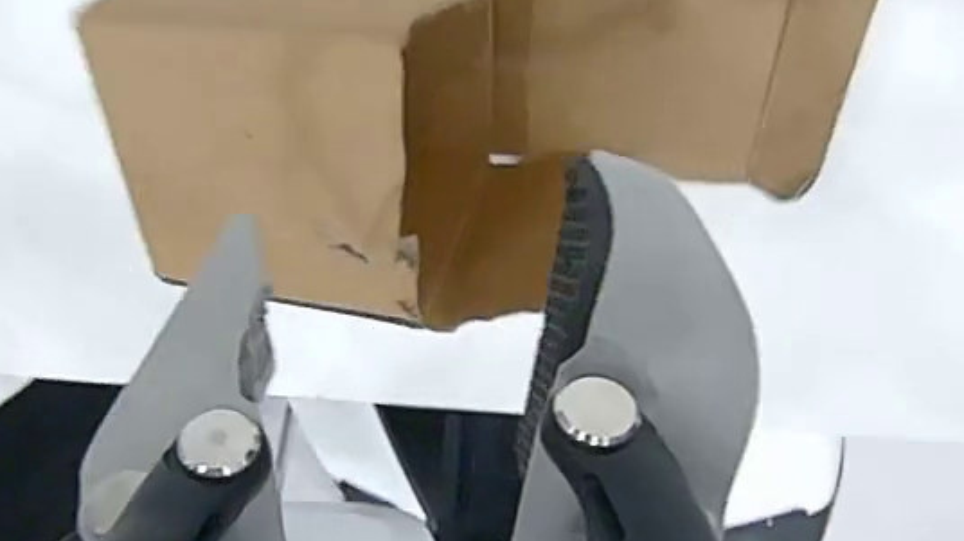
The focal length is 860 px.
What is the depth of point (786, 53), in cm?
23.1
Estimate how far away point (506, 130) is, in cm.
27.9
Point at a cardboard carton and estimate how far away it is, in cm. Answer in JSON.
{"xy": [382, 81], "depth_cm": 18.2}
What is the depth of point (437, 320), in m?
0.233
